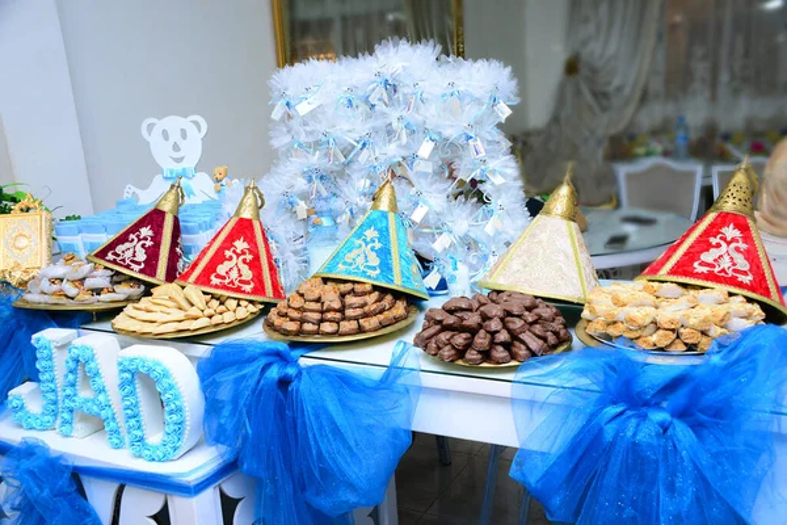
<question>Please report the distance between the lens and the red and gold conical cover at (238, 257).</question>
<answer>2.22 meters</answer>
<question>Please report the distance between the lens and the white feather garland.</question>
<answer>2.29 meters</answer>
<question>Please report the distance between the lens and the chocolate cookie pile at (492, 328).</question>
<answer>1.85 meters</answer>
<question>Please report the distance between the lens and the gold rim plate at (346, 337).</question>
<answer>1.98 meters</answer>
<question>Please report the distance between the lens and the conical decorated cover at (548, 255).</question>
<answer>2.02 meters</answer>
<question>Please report the distance between the lens and the surface at (327, 370).</question>
<answer>1.90 meters</answer>
<question>What's the camera depth reading for the surface at (548, 231)?</question>
<answer>2.05 meters</answer>
<question>Distance of the surface at (344, 87) from the lens?</question>
<answer>2.32 meters</answer>
